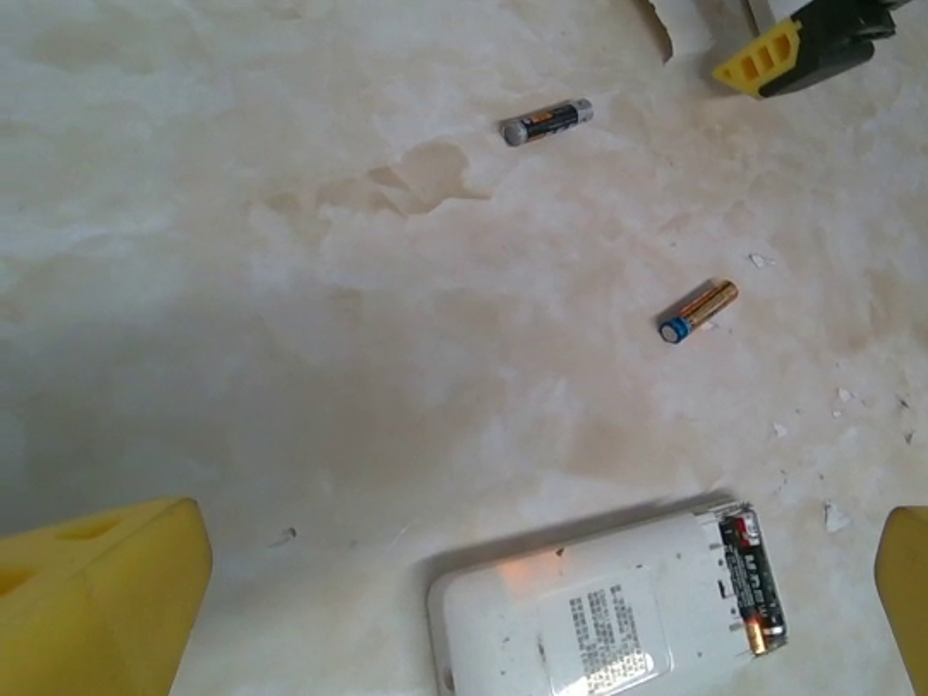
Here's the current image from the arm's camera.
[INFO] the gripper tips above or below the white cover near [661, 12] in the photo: Below.
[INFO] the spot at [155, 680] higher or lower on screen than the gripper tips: Lower.
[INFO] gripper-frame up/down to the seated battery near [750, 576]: 120 millimeters down.
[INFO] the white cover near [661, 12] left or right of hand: Right.
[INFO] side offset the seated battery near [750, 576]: 73 millimeters to the right.
